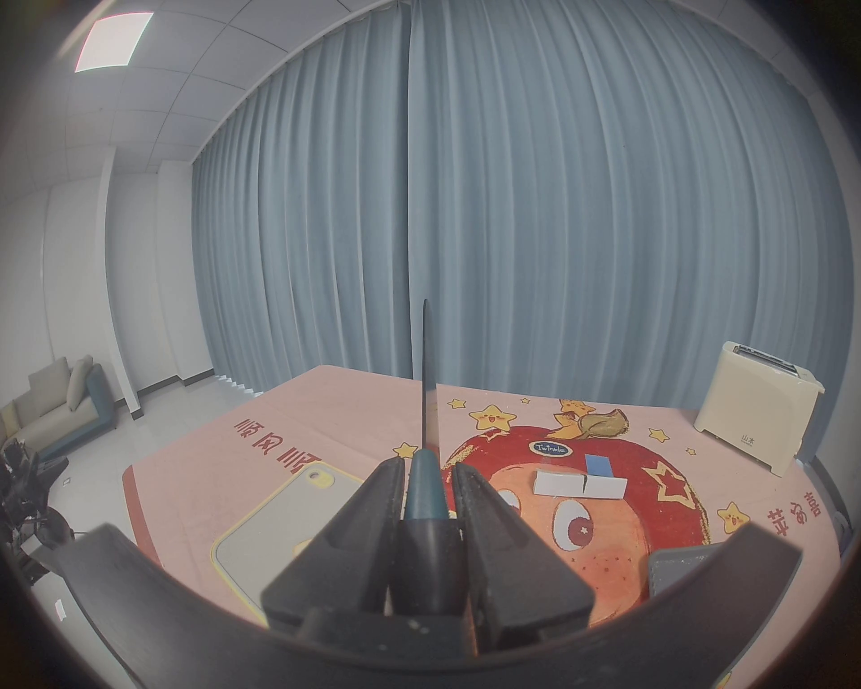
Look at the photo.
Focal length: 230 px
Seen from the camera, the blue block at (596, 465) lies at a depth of 26.3cm.
